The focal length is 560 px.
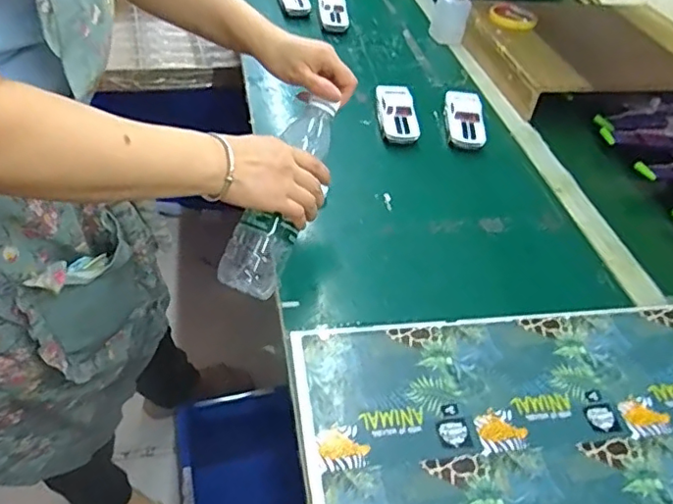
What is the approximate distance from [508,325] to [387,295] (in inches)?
5.19

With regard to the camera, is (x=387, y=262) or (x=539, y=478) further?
(x=387, y=262)

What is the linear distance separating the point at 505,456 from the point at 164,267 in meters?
1.14

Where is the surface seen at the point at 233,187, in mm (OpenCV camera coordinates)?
(-92, -58, 507)

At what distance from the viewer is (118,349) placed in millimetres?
695

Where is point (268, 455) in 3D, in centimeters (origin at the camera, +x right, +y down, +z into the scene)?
(-14.3, 42.8, 118.0)

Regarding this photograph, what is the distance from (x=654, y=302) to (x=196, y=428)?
3.061ft

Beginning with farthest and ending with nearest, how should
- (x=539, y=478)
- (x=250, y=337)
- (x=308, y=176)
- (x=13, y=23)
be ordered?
(x=250, y=337), (x=308, y=176), (x=539, y=478), (x=13, y=23)

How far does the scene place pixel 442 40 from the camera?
109.9cm

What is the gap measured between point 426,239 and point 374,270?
3.47 inches

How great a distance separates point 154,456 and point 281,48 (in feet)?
3.11

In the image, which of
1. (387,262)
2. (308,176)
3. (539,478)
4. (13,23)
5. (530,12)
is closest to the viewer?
(13,23)

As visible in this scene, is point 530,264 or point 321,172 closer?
point 321,172

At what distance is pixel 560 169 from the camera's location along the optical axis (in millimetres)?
818

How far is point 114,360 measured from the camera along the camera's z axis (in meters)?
0.69

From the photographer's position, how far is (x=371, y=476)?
46.7 centimetres

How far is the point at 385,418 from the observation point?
508mm

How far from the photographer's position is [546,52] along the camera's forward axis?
3.099 feet

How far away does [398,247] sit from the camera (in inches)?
26.59

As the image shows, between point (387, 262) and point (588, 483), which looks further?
point (387, 262)

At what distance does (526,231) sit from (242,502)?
79.7cm

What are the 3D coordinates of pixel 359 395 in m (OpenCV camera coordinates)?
(0.021, 0.133, 0.523)

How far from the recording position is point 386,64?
1022mm
